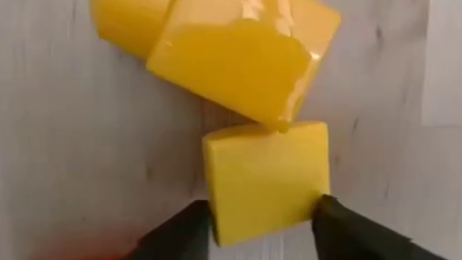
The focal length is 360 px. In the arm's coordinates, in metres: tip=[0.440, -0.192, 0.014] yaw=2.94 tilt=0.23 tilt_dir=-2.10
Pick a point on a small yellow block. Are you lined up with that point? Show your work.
Small yellow block: at (267, 179)
Where the gripper would land: (262, 212)
Offset right in the image ≈ 0.000 m
Offset up in the image ≈ 0.012 m
Image right, in the arm's axes = (cos(yaw), sin(yaw)) = (cos(2.94), sin(2.94)) = (-0.980, 0.200)
Image up, in the arm's axes = (-sin(yaw), cos(yaw)) = (-0.200, -0.980)
Move = offset right × image right + offset up × image up = 0.000 × (-0.980, 0.200) + 0.012 × (-0.200, -0.980) = (-0.002, -0.012) m
Goal = tip + move = (0.440, -0.192) + (-0.002, -0.012) = (0.438, -0.204) m
Distance to move = √((-0.002)² + (-0.012)²) = 0.012 m
Lined up (within 0.02 m)? 0.012 < 0.02, so yes
